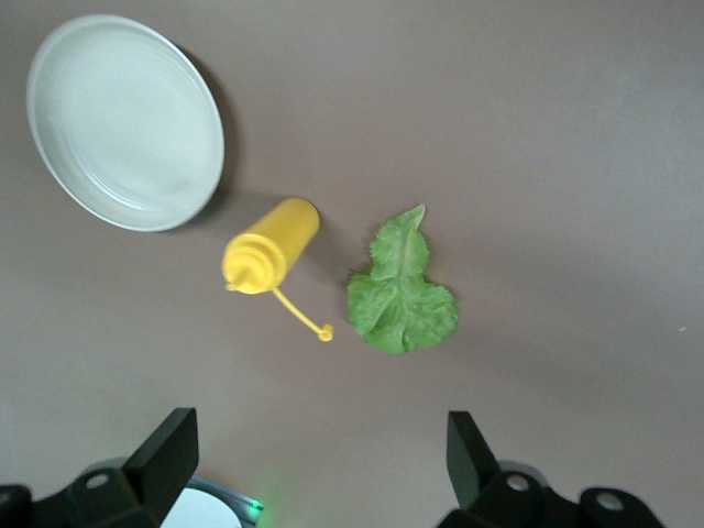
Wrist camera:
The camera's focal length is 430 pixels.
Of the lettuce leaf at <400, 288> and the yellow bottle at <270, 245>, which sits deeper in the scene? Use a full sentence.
Of the pair the lettuce leaf at <400, 288> and the yellow bottle at <270, 245>, the one farther out is the lettuce leaf.
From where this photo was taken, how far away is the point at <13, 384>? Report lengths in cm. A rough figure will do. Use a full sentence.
In camera coordinates, the point at <13, 384> has a depth of 59 centimetres.
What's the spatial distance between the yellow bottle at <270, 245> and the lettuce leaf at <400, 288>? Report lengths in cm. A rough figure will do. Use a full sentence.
Between the yellow bottle at <270, 245> and the lettuce leaf at <400, 288>, the distance is 17 centimetres.
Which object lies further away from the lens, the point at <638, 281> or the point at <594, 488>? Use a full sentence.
Out of the point at <638, 281> and the point at <594, 488>, the one further from the camera is the point at <638, 281>.
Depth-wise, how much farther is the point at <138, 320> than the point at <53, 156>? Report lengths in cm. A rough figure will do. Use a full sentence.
The range offset of the point at <138, 320> beyond the point at <53, 156> is 9 centimetres.
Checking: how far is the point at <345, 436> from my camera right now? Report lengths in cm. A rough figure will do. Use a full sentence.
The distance from the camera to the point at <345, 436> is 55 centimetres.
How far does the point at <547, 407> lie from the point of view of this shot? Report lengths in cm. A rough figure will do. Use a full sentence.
Along the camera's viewing axis, the point at <547, 407> is 50 centimetres out.
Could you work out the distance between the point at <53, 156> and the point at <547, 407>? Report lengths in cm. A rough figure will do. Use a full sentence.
The actual distance between the point at <53, 156> and the point at <547, 407> is close to 61 centimetres.
